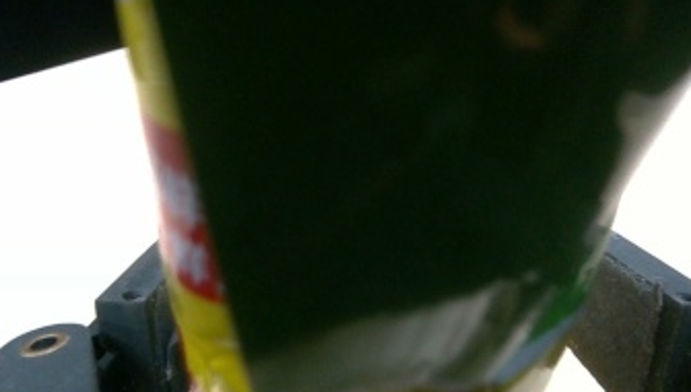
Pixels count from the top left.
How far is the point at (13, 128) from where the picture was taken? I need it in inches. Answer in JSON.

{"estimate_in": 13.8}

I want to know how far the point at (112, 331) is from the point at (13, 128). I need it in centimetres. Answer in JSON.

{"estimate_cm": 37.4}

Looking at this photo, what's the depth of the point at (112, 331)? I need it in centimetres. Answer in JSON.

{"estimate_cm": 6.4}

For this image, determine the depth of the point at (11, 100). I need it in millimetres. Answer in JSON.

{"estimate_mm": 403}

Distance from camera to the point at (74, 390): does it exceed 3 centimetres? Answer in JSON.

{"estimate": true}

